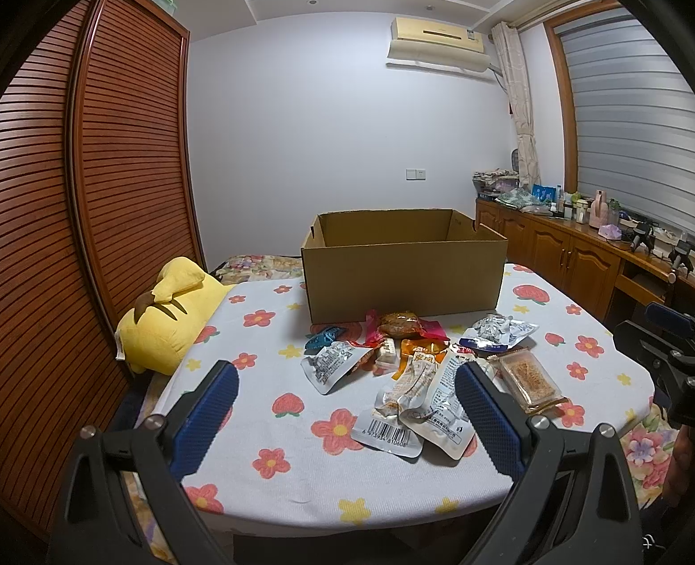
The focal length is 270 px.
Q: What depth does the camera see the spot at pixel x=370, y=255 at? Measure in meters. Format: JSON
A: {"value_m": 0.37}
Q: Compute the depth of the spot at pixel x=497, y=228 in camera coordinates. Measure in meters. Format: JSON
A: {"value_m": 1.95}
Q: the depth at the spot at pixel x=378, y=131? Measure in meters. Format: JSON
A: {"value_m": 1.95}
